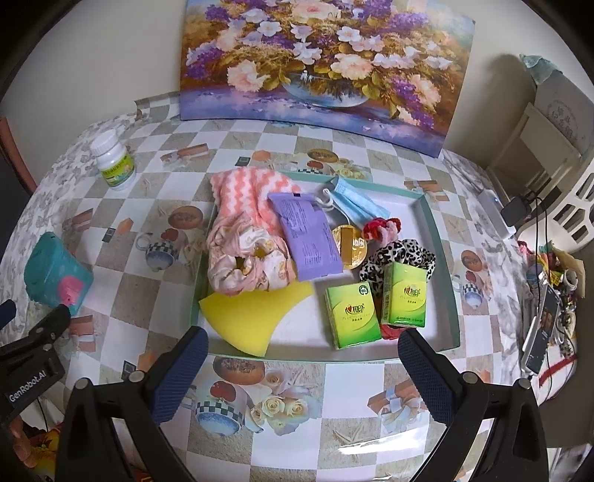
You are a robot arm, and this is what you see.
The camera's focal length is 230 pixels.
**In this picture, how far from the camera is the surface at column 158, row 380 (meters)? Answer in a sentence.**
The surface at column 158, row 380 appears at a camera distance of 0.061 meters.

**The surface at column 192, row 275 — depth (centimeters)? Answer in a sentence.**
The surface at column 192, row 275 appears at a camera distance of 24.4 centimeters.

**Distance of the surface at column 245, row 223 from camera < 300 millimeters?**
Yep.

